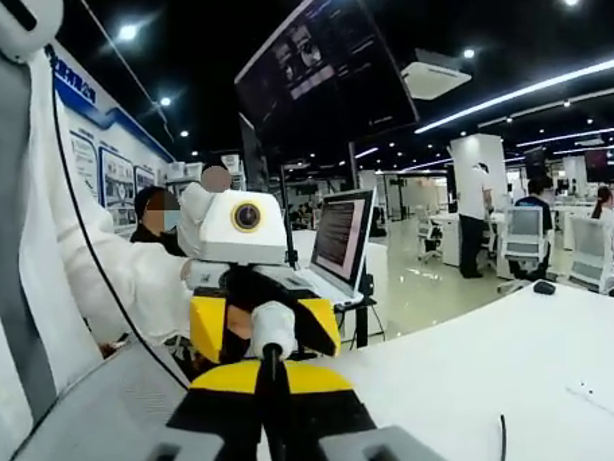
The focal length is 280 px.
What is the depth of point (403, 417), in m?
0.377
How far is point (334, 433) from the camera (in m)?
0.062
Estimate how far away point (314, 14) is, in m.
0.493
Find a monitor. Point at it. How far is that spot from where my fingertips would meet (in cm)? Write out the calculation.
Where the fingertips would meet: pixel (284, 366), depth ≈ 12.5 cm
Monitor: pixel (346, 213), depth ≈ 71.3 cm
Ahead = object depth − fingertip depth = 71.3 − 12.5 = 58.8 cm
Right of the fingertips ≈ 17.6 cm
Down from the fingertips ≈ -12.0 cm
Total distance = √(ahead² + right² + down²) = √(58.8² + 17.6² + (-12.0)²) = 62.5 cm
